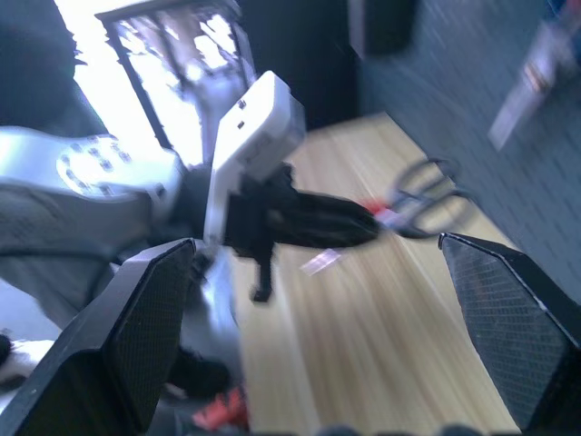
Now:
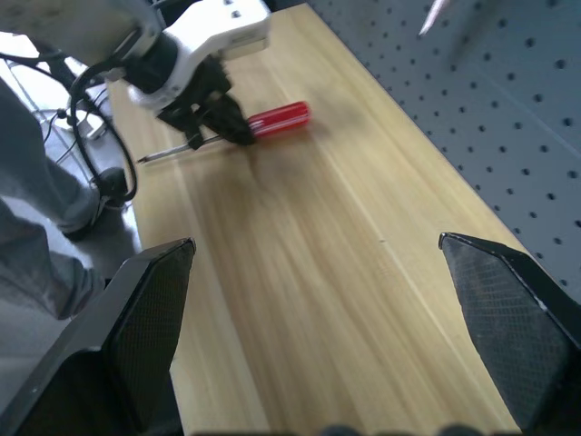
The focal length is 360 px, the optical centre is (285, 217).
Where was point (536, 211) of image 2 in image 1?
out of view
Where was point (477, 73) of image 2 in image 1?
[547, 175]
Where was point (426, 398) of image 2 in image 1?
out of view
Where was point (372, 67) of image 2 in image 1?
[449, 170]
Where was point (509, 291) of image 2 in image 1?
on the gripper
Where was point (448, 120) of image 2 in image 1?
[523, 216]
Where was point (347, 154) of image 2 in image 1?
[425, 244]
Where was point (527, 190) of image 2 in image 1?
out of view
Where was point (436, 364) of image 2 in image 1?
out of view
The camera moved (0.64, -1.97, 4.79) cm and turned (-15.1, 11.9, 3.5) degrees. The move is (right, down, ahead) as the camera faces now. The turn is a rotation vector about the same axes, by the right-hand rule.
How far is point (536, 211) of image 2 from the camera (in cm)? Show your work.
Match in image 1: out of view, so can't triangulate
Estimated depth ≈ 26.2 cm
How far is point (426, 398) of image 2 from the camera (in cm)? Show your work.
Match in image 1: out of view, so can't triangulate
Estimated depth ≈ 22.4 cm
